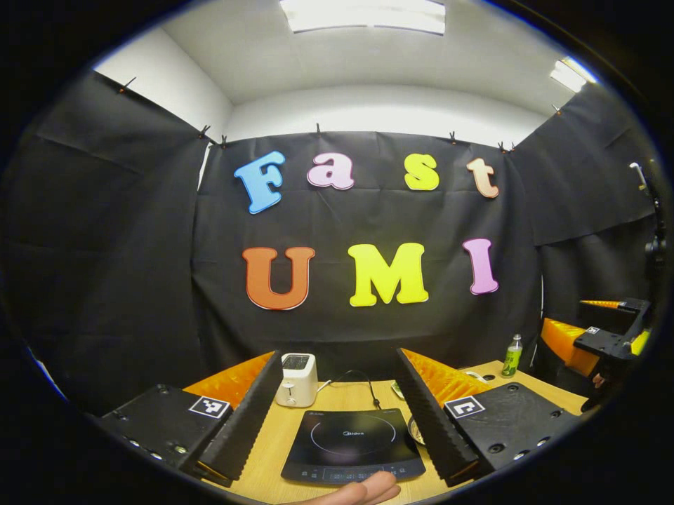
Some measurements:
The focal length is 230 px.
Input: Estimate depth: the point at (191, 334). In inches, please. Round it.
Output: 30 in
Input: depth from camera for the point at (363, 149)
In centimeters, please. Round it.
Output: 110 cm
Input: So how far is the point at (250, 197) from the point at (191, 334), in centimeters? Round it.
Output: 78 cm
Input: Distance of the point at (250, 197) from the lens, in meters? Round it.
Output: 1.02 m
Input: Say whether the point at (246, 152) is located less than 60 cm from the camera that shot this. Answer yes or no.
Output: no
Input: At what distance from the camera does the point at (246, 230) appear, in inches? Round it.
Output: 38 in
